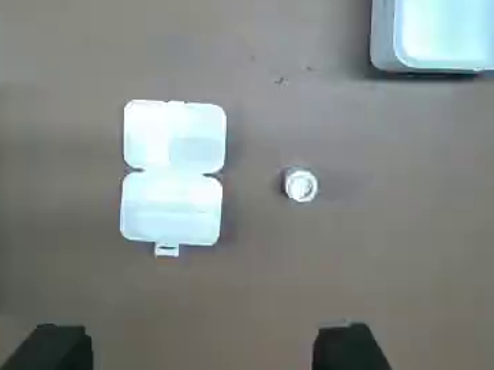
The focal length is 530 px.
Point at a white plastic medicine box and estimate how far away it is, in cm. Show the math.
Location: (173, 138)
Edge pixels: (169, 255), (176, 101)
Span in pixels = √((176 − 169)² + (255 − 101)²) = 154 px
Actual span ≈ 16.5 cm
Depth = focal length × actual span ÷ span in pixels = 530 × 16.5 ÷ 154 = 56.8 cm
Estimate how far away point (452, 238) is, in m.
0.595
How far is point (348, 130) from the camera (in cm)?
58.1
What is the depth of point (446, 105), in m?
0.575
